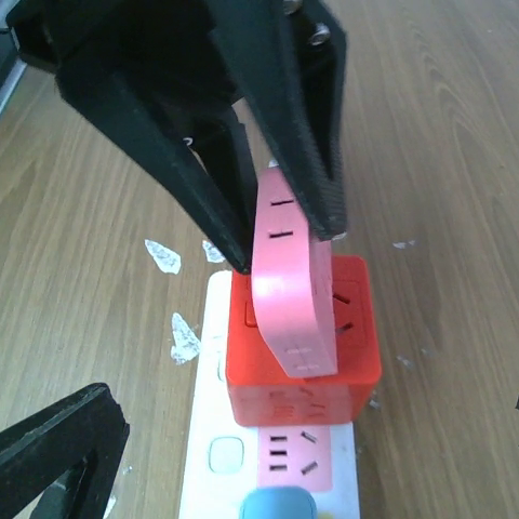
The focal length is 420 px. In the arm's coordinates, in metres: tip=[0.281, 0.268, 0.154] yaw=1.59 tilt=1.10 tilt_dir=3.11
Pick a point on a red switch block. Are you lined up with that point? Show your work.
Red switch block: pixel (266, 397)
Spot straight below the gripper: (297, 488)
Error right in the picture ≈ -0.015 m
Error up in the picture ≈ 0.025 m
Picture right, in the arm's axes = (cos(yaw), sin(yaw)) = (cos(1.59), sin(1.59)) = (-0.019, 1.000)
Picture up, in the arm's axes = (-sin(yaw), cos(yaw)) = (-1.000, -0.019)
Move = error right × picture right + error up × picture up = -0.015 × (-0.019, 1.000) + 0.025 × (-1.000, -0.019) = (-0.025, -0.015) m
Goal = tip + move = (0.281, 0.268) + (-0.025, -0.015) = (0.256, 0.253) m
Length of the move = √((-0.025)² + (-0.015)²) = 0.029 m
Lined up (within 0.02 m)? 0.029 ≥ 0.02, so no
